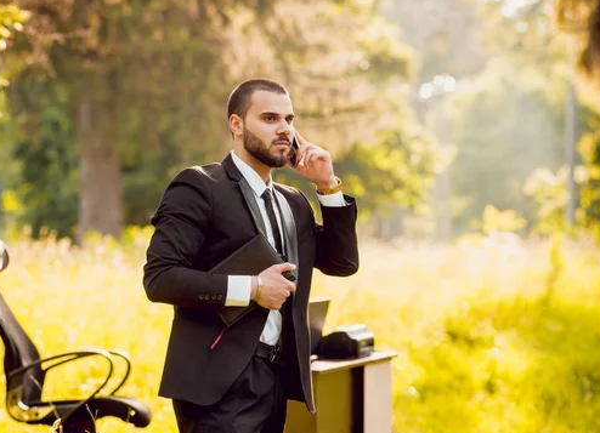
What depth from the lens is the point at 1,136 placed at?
2819cm

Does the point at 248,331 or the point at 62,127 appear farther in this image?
the point at 62,127

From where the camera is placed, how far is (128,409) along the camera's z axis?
17.3 feet

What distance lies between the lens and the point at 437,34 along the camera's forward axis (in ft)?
183

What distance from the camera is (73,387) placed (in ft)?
26.3

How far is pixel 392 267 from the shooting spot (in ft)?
51.0

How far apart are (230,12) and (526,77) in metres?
39.5

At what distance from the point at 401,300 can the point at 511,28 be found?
33291mm

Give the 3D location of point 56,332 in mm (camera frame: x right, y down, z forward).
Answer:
(-2114, 1012, 8940)

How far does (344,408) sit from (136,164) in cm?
2230

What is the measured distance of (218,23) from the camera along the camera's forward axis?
21.0 metres

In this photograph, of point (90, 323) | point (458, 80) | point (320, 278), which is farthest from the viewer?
point (458, 80)

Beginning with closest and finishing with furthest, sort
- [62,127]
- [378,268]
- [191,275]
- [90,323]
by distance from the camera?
1. [191,275]
2. [90,323]
3. [378,268]
4. [62,127]

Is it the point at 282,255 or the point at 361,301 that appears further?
the point at 361,301

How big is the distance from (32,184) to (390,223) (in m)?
24.1

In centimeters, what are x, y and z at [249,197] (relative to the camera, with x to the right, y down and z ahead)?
(-19, -7, 381)

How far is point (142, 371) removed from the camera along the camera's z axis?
27.6ft

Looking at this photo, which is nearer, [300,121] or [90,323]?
[90,323]

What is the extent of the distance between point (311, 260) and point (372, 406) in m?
1.46

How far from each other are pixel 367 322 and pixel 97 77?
1098 centimetres

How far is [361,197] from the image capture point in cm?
2862

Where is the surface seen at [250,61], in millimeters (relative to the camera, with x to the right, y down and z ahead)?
(-1016, -3211, 21302)

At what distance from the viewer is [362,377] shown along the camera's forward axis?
521 centimetres
